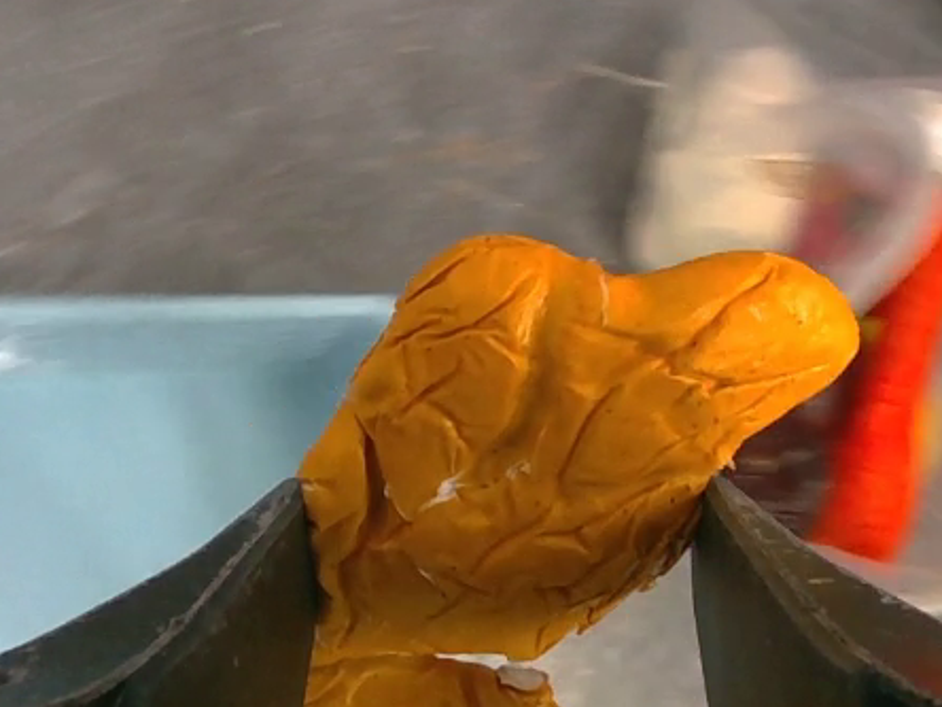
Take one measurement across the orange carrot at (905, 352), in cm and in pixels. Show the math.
Real size ≈ 11.5 cm
Endpoints: (856, 553), (934, 239)
Size in pixels = √((934 - 856)² + (553 - 239)²) = 324 px
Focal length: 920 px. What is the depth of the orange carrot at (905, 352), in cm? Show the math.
Depth = focal length × real size / size in pixels = 920 × 11.5 / 324 = 32.7 cm
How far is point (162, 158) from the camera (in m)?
0.340
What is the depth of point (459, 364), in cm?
12.4
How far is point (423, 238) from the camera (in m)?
0.377
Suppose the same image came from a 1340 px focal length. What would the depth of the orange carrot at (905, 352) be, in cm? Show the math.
Depth = focal length × real size / size in pixels = 1340 × 11.5 / 324 = 47.6 cm
